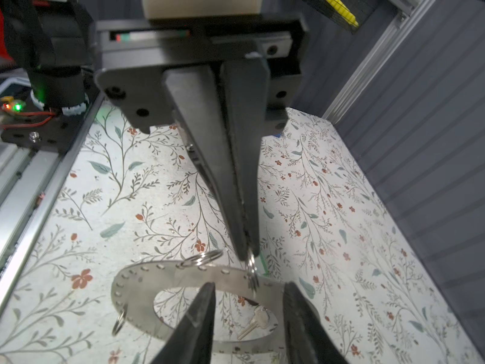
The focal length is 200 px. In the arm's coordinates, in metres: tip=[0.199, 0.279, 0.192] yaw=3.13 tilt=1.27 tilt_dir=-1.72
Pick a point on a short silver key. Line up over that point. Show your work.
Short silver key: pixel (259, 321)
Spot straight below the gripper: (176, 349)
Offset right in the picture ≈ 0.099 m
Offset up in the picture ≈ 0.030 m
Picture right, in the arm's axes = (cos(yaw), sin(yaw)) = (cos(3.13), sin(3.13)) = (-1.000, 0.012)
Picture up, in the arm's axes = (-sin(yaw), cos(yaw)) = (-0.012, -1.000)
Move = offset right * picture right + offset up * picture up = 0.099 * (-1.000, 0.012) + 0.030 * (-0.012, -1.000) = (-0.099, -0.029) m
New position = tip + move = (0.199, 0.279) + (-0.099, -0.029) = (0.100, 0.250) m
Distance to move = sqrt((-0.099)^2 + (-0.029)^2) = 0.103 m
Lined up already (within 0.02 m)? 0.103 >= 0.02, so no
